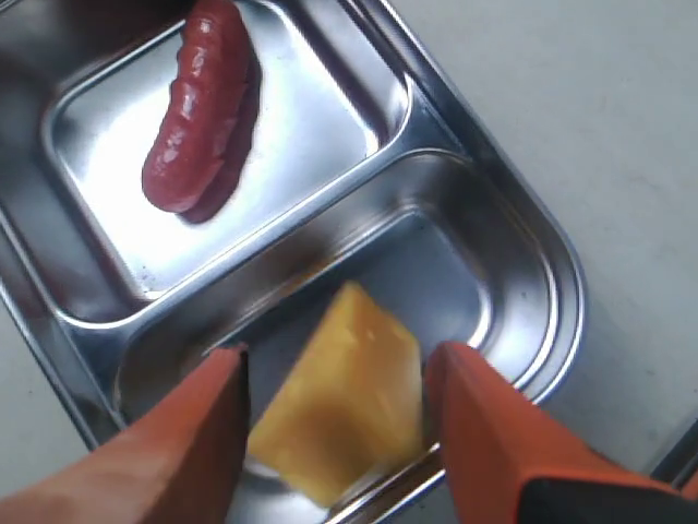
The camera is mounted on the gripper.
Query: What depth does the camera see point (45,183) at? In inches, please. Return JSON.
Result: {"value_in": 8.7}
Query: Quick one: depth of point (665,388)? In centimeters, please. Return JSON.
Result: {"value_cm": 21.1}
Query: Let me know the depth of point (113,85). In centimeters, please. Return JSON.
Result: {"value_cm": 23.4}
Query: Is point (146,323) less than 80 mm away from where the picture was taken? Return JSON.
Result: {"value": false}
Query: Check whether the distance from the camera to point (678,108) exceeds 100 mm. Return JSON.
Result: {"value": true}
